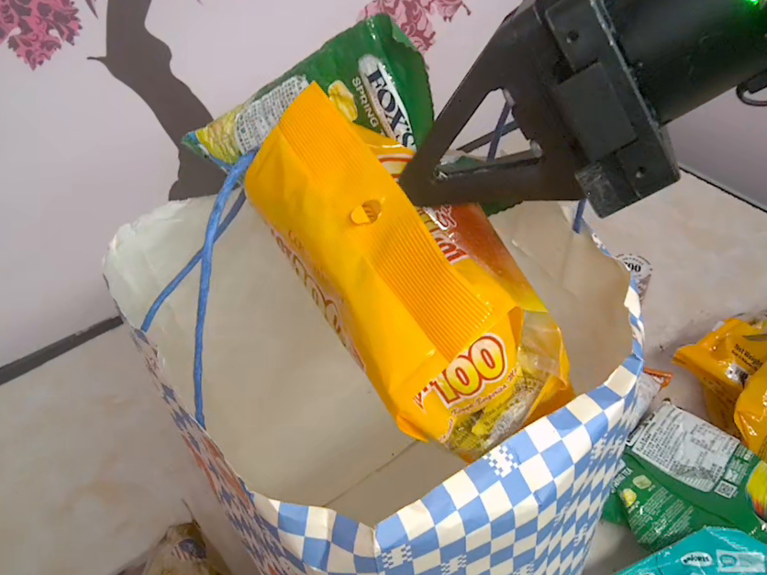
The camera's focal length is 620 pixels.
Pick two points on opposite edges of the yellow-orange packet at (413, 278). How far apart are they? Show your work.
True size ≈ 15.8 cm
Endpoints: (295, 102), (515, 431)
Apparent size = sqrt((515 - 295)^2 + (431 - 102)^2) = 396 px
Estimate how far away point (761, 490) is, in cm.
46.8
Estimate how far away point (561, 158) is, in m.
0.225
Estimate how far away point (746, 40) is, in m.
0.189
